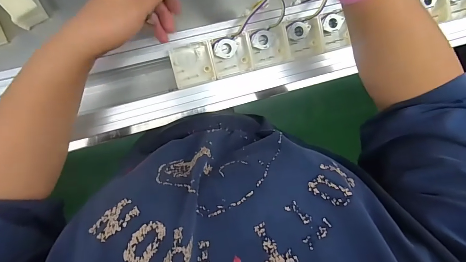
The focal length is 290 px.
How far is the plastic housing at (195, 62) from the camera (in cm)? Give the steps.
Edge pixels: (187, 44), (197, 85)
Physical size ~ 5.3 cm
Size in the image = sqrt((197 - 187)**2 + (85 - 44)**2) = 42 px
Depth = focal length * physical size / size in the image = 290 * 5.3 / 42 = 36.6 cm
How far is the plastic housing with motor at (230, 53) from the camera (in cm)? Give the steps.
Edge pixels: (227, 36), (236, 75)
Physical size ~ 5.2 cm
Size in the image = sqrt((236 - 227)**2 + (75 - 36)**2) = 40 px
Depth = focal length * physical size / size in the image = 290 * 5.2 / 40 = 37.7 cm
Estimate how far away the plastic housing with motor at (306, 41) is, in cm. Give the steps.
Edge pixels: (299, 19), (308, 57)
Physical size ~ 5.2 cm
Size in the image = sqrt((308 - 299)**2 + (57 - 19)**2) = 39 px
Depth = focal length * physical size / size in the image = 290 * 5.2 / 39 = 38.7 cm
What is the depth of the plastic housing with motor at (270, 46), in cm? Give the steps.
Edge pixels: (251, 51), (288, 42)
Physical size ~ 5.0 cm
Size in the image = sqrt((288 - 251)**2 + (51 - 42)**2) = 38 px
Depth = focal length * physical size / size in the image = 290 * 5.0 / 38 = 38.2 cm
